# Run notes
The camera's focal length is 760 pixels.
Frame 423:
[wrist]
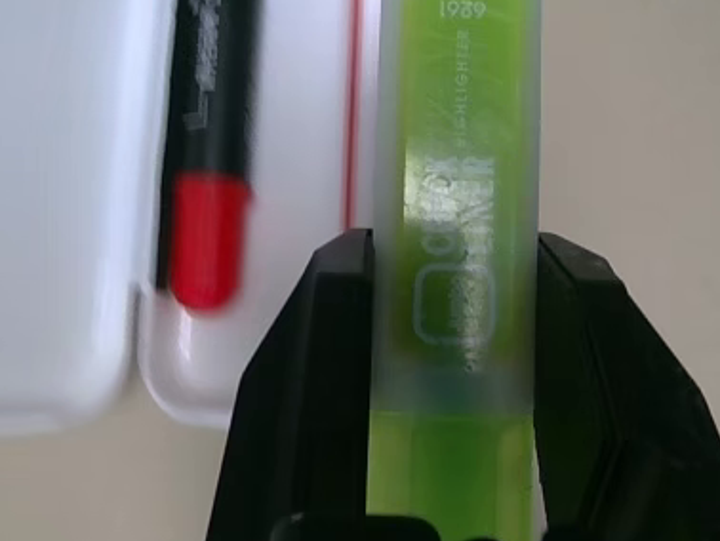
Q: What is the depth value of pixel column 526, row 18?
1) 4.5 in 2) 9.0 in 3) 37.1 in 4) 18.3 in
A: 1
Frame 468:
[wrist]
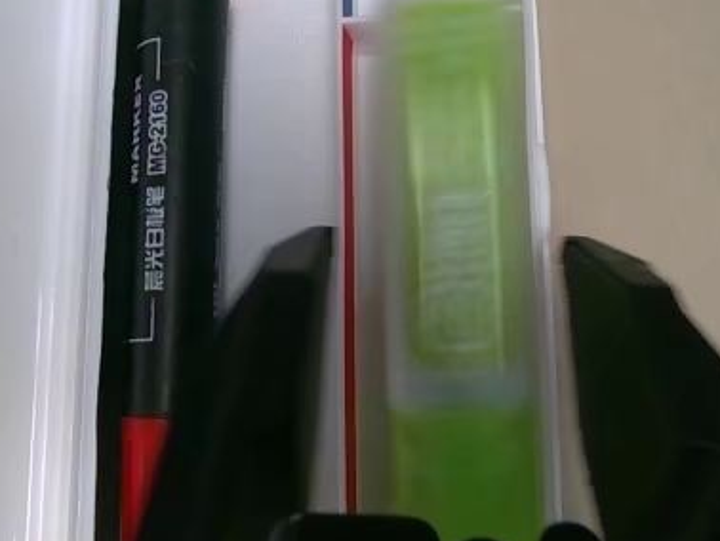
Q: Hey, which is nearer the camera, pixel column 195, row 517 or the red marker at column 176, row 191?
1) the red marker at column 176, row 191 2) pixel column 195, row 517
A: 2
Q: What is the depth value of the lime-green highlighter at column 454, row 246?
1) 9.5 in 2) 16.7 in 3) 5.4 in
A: 3
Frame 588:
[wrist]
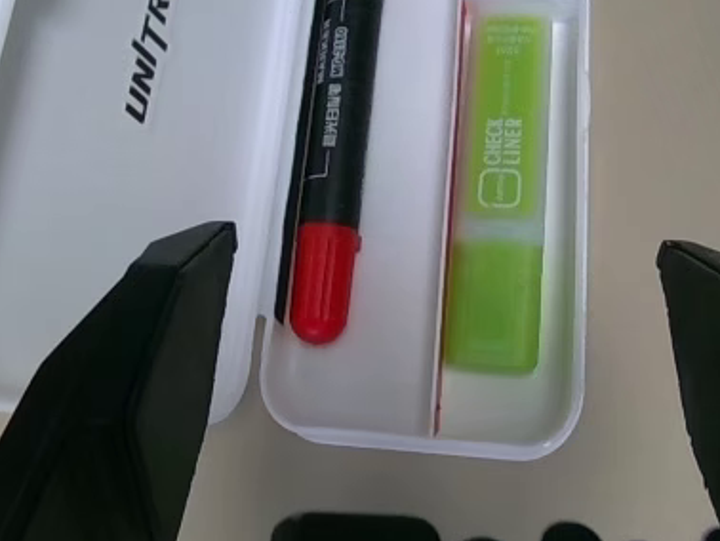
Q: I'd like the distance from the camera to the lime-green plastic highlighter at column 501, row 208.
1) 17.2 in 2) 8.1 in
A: 2
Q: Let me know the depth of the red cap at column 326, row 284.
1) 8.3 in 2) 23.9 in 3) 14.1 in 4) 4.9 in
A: 1
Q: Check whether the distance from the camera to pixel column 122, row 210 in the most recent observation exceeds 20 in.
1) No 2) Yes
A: 1
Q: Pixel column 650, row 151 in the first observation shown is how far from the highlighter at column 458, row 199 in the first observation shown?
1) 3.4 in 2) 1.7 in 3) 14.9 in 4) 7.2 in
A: 1
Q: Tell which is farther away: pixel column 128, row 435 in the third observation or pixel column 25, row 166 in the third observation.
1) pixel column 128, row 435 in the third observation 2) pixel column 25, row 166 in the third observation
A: 2
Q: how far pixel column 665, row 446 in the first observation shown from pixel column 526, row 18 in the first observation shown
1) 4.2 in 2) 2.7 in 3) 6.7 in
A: 2
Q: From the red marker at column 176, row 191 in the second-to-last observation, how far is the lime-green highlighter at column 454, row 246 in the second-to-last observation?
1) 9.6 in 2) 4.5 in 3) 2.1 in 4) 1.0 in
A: 3
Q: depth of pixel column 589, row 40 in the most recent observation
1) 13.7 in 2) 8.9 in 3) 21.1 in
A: 2
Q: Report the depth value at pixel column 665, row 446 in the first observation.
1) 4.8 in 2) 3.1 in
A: 2
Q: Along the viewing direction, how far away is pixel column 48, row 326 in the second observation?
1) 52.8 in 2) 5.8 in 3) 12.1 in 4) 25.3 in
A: 2
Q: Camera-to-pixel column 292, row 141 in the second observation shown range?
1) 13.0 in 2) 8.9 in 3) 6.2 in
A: 3
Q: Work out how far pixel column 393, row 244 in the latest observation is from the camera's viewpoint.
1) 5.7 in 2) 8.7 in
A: 2
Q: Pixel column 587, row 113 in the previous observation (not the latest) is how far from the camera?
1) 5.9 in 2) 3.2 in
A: 1
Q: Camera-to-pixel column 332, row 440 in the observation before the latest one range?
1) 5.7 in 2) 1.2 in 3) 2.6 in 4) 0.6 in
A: 1
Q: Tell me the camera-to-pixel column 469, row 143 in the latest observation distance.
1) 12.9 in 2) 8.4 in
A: 2
